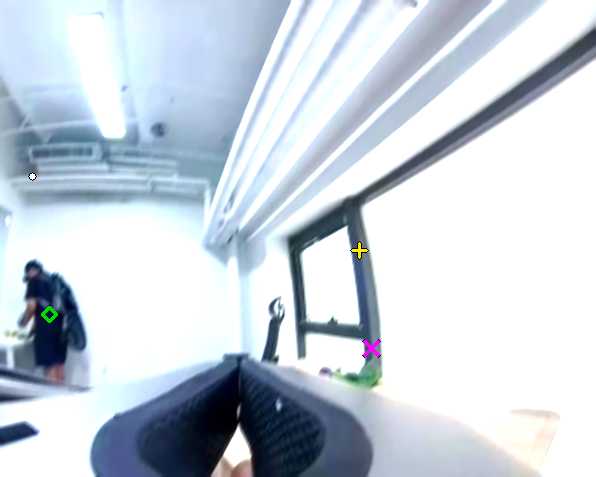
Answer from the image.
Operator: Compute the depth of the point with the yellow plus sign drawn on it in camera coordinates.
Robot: The camera is separated from the point with the yellow plus sign drawn on it by 5 feet.
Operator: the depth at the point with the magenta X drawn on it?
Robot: The scene depth at the point with the magenta X drawn on it is 4 feet.
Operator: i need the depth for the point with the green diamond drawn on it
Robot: Relative to the camera, the point with the green diamond drawn on it sits at a depth of 5 feet.
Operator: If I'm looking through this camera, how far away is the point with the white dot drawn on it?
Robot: The camera is separated from the point with the white dot drawn on it by 5 feet.
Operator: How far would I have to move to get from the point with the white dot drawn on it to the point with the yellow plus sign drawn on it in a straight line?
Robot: The segment joining the point with the white dot drawn on it and the point with the yellow plus sign drawn on it has a length of 12 feet.
